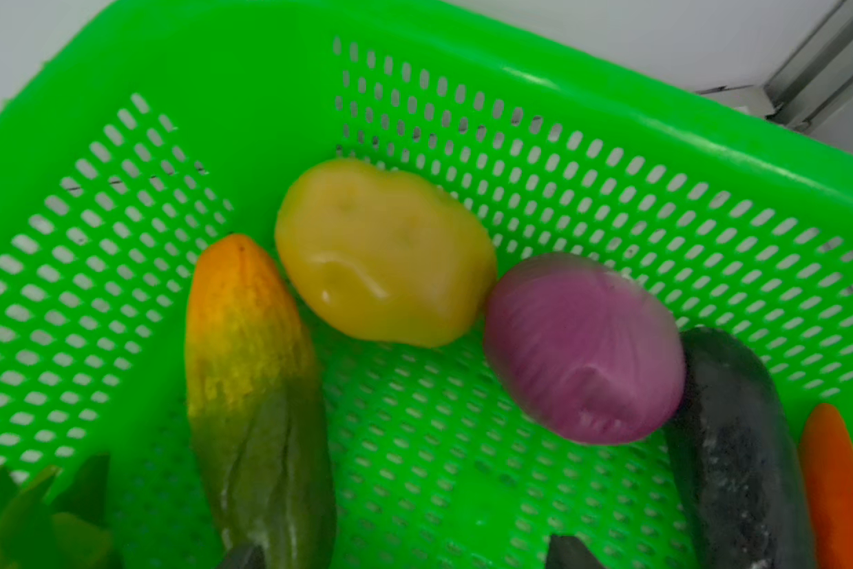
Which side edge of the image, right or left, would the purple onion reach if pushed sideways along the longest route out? left
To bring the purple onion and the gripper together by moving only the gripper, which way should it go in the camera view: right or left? right
